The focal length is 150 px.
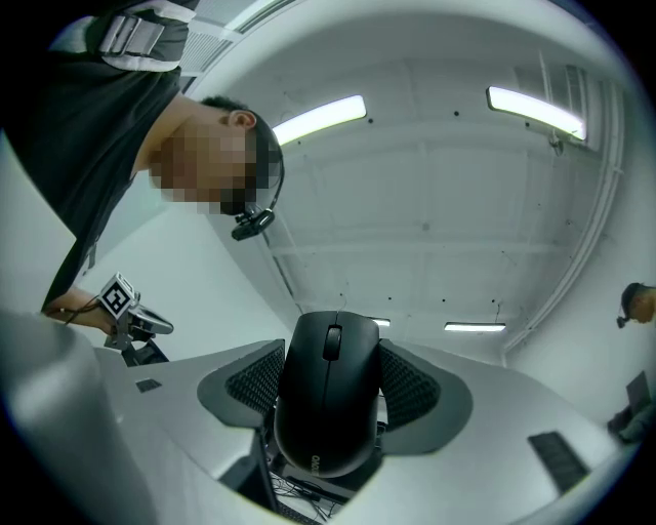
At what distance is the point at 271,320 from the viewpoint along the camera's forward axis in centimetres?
314.6

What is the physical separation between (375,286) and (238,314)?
2.65 meters

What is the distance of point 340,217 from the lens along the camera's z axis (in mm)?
2475

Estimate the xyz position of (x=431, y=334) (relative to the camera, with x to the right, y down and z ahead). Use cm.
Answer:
(247.6, 176.4, 322.1)

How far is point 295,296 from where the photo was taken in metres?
4.06

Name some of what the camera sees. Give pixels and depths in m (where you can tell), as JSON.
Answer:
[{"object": "black computer mouse", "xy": [325, 411]}, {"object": "ceiling lights", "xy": [317, 119], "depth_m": 1.071}]

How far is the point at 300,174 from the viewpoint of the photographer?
224.7 centimetres

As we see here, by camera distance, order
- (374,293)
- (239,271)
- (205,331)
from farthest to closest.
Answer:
(374,293)
(239,271)
(205,331)

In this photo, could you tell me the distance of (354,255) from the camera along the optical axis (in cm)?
283.6

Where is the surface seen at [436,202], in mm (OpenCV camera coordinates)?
(1459, -837, 1815)

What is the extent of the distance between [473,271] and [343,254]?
2.36 meters

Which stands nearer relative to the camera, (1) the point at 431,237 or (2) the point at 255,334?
(1) the point at 431,237

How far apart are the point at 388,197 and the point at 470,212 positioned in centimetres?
121.3

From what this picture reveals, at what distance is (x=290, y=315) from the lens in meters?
3.87

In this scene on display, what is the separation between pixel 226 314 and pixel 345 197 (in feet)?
8.69

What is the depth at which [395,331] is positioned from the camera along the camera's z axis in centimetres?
363.2

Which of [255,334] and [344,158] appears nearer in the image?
[344,158]

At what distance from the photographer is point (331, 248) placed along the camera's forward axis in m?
2.70
